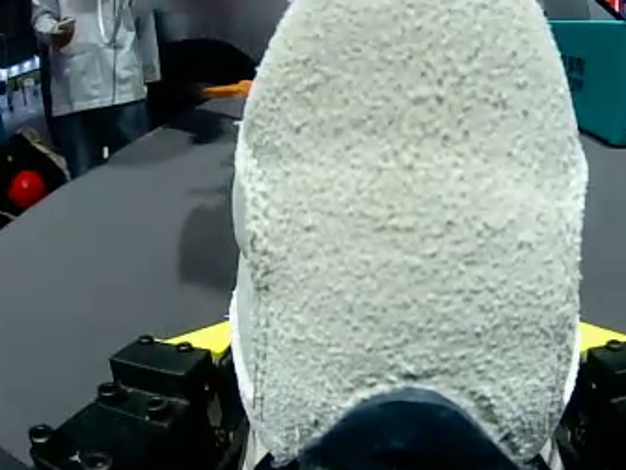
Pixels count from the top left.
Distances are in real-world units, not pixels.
Based on this photo, what's the distance between the point at 602,43 and the point at 610,176? A rough figure will do. Answer in a sentence. The point at 602,43 and the point at 610,176 sit about 180 mm from each other.
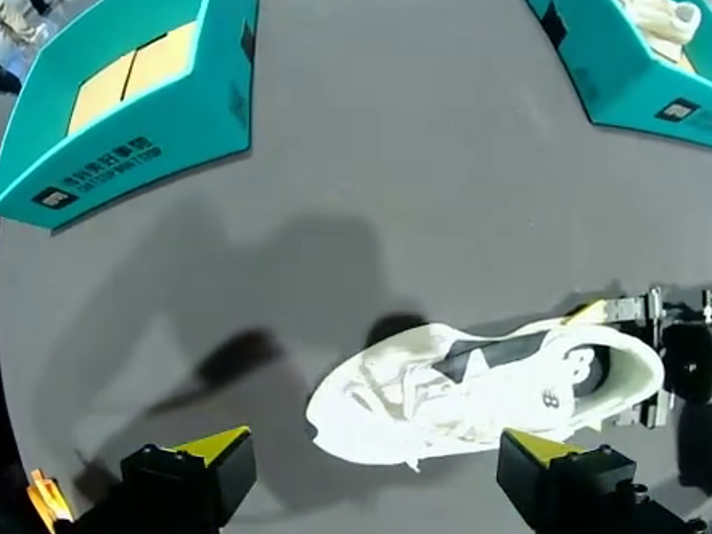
Based on this photo, what's the distance between the point at 601,87 and the point at 253,216? A rough figure will do. Answer in a sentence. The point at 601,87 and the point at 253,216 sit about 410 mm from each other.
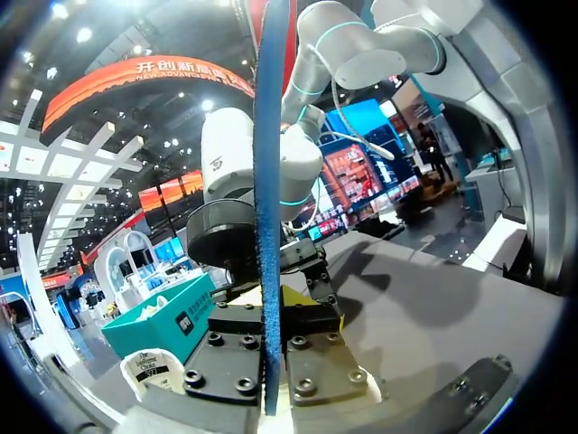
Based on this photo, what's the distance between the point at 225,215 and the point at 312,368? A rough figure will do. Answer in a sentence. The point at 225,215 and the point at 312,368 sit about 113 mm from each other.
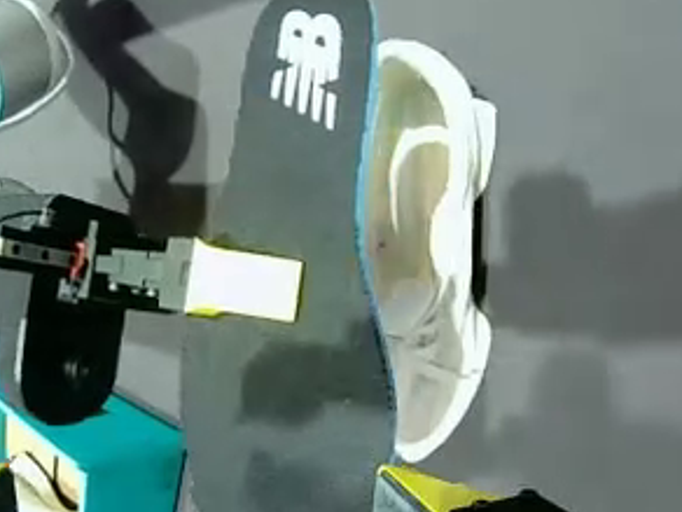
Based on this photo, what's the distance between the point at 592,274 and the point at 38,148? A rough figure will do. Answer in a sentence. The point at 592,274 and the point at 38,148 sit about 690 mm from each other.
